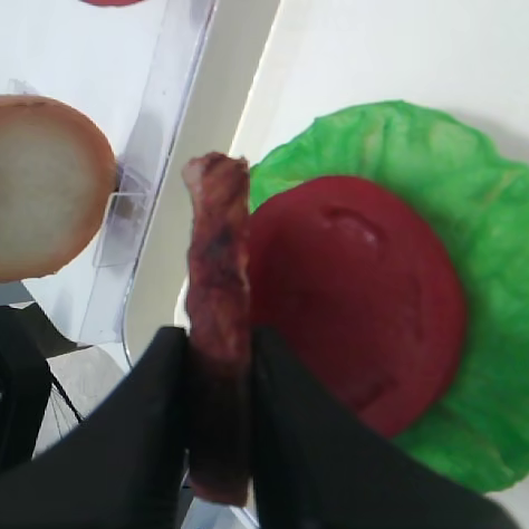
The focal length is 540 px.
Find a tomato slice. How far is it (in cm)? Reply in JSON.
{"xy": [358, 303], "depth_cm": 15.6}
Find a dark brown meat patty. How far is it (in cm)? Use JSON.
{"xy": [218, 252], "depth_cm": 10.8}
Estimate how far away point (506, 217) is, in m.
0.14
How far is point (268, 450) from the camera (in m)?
0.09
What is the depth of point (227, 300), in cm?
10.5
